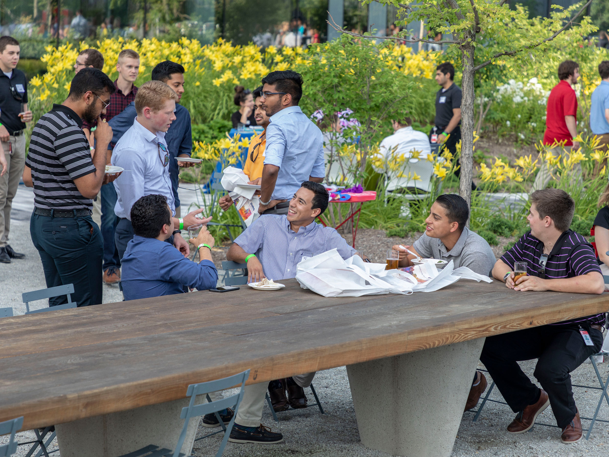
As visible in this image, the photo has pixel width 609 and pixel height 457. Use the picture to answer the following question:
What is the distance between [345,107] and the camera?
49.7 feet

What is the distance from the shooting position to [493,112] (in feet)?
89.7

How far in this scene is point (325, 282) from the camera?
659cm

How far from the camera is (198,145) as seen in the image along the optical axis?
51.4ft

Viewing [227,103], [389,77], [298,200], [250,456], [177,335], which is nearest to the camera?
[177,335]

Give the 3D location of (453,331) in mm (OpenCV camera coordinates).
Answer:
(622, 429, 5607)

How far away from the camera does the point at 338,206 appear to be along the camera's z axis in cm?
1461

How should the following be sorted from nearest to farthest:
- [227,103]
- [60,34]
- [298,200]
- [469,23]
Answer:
[298,200] < [469,23] < [227,103] < [60,34]

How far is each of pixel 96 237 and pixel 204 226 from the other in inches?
27.8

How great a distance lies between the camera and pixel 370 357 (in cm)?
513

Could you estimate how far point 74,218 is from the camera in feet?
25.4

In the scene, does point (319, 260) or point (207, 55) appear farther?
point (207, 55)

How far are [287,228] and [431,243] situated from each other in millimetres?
903

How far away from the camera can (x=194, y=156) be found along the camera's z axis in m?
16.7

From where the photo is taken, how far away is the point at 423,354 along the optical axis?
20.7ft

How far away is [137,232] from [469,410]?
231 centimetres

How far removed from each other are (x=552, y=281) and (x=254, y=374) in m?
2.80

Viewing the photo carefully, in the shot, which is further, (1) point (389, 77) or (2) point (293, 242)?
(1) point (389, 77)

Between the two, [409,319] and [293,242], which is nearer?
[409,319]

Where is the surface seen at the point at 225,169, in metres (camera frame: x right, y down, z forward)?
(-0.60, -0.45, 10.14)

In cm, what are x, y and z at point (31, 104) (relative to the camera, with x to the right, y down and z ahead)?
(-416, -188, 2038)

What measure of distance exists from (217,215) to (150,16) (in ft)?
68.1

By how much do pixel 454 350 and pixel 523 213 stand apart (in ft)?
31.1
